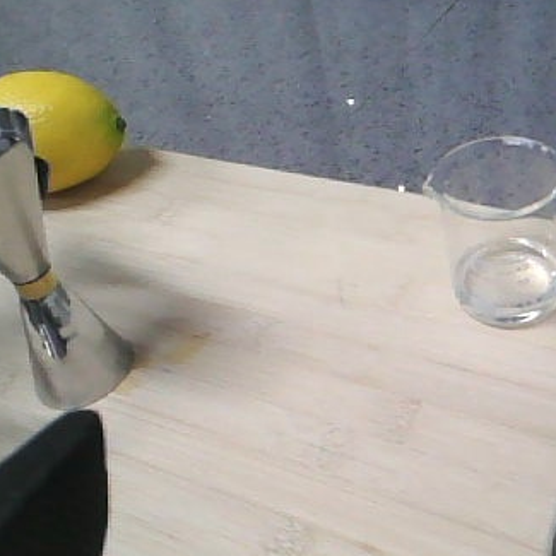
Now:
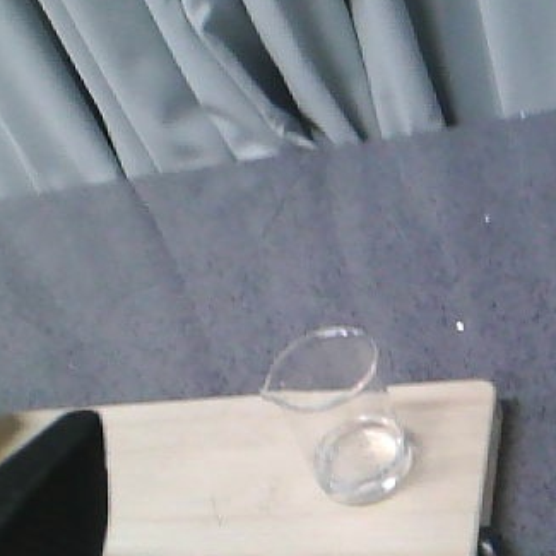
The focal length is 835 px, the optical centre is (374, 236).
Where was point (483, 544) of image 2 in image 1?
out of view
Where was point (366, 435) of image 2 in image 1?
[522, 260]
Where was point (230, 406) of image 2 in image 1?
[370, 194]
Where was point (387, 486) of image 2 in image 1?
[531, 316]
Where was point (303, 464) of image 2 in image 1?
[440, 271]
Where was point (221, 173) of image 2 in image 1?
out of view
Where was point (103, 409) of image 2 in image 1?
[237, 167]
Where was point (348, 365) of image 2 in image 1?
[524, 181]
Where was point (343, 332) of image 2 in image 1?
[528, 144]
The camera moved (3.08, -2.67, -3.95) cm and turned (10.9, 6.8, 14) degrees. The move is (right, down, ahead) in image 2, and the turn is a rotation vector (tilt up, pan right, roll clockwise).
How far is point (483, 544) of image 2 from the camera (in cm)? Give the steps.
Same point in image 1: out of view, so can't triangulate
Depth ≈ 33.1 cm
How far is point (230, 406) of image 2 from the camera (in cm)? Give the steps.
Same point in image 1: (370, 194)
Lens distortion: small
Without the rotation = (370, 194) rotated by (-10.9, -6.8, -14) degrees = (280, 367)
Parallax in x = 280 - 230 = 50 px
Pixels from centre = 280 - 374 = -94 px
Depth = (focal length · move right - pixels from centre · move ahead) / parallax = (835 · 3.08 - (-94) · (-3.95)) / 50 = (2571.8 - 371.3) / 50 = 2200.5 / 50 = 44.0 cm
